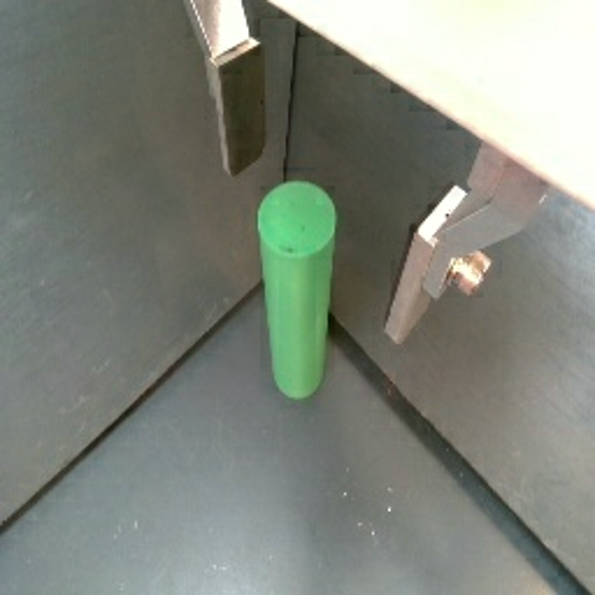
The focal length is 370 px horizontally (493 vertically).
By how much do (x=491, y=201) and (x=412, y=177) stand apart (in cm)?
12.7

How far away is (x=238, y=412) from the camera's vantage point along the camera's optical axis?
21.8 centimetres

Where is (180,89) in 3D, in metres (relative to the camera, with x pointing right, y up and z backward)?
(-0.066, 0.095, -0.217)

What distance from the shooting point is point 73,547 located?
0.19m

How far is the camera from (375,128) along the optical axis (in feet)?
0.73

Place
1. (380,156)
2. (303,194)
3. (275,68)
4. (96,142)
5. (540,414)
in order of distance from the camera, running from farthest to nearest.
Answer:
(275,68), (380,156), (96,142), (540,414), (303,194)

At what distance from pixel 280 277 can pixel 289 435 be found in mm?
90

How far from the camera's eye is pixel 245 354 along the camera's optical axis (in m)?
0.23

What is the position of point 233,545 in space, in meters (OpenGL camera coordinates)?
(-0.029, -0.095, -0.187)

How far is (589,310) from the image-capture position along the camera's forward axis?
0.17 m

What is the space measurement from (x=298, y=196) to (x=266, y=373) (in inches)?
4.05

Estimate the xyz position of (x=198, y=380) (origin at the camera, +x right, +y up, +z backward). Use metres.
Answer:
(-0.057, -0.038, -0.228)

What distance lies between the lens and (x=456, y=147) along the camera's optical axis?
0.649ft

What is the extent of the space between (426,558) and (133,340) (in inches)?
7.16

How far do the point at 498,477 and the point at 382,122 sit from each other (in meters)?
0.16

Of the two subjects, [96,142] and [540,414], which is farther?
[96,142]

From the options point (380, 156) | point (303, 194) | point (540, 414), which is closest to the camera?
point (303, 194)

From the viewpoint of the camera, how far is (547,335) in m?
0.17

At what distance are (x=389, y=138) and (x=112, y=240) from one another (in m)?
0.17

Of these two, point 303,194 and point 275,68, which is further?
point 275,68

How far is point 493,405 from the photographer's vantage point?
0.18 metres

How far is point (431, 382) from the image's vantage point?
0.20 m
